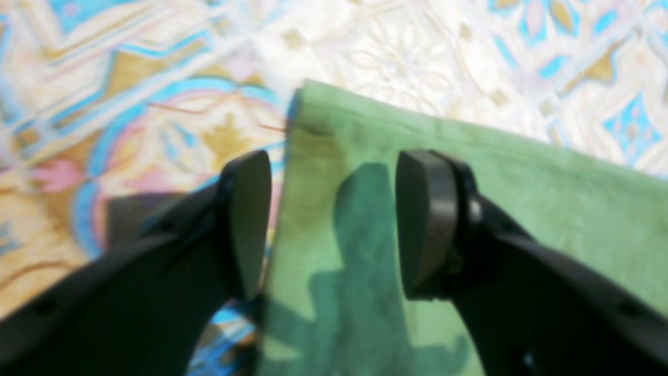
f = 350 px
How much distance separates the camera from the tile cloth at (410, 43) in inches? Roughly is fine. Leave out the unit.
6
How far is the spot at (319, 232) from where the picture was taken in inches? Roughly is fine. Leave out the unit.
5
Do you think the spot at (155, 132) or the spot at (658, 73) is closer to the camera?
spot at (155, 132)
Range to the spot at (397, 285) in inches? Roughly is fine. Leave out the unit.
5
